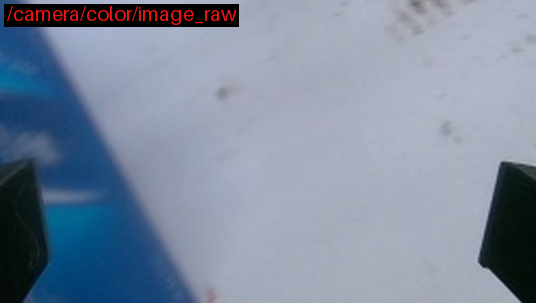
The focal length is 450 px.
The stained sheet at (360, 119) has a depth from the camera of 298 mm.
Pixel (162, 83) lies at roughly 297 mm from the camera.
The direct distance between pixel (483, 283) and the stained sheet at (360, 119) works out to 129 mm.
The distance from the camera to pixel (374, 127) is 298 mm.
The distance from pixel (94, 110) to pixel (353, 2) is 185 mm.
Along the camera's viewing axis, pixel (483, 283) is 299 mm out.
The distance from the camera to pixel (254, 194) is 297 mm.
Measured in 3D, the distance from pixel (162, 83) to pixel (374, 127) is 141 mm.
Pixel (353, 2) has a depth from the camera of 298 mm.
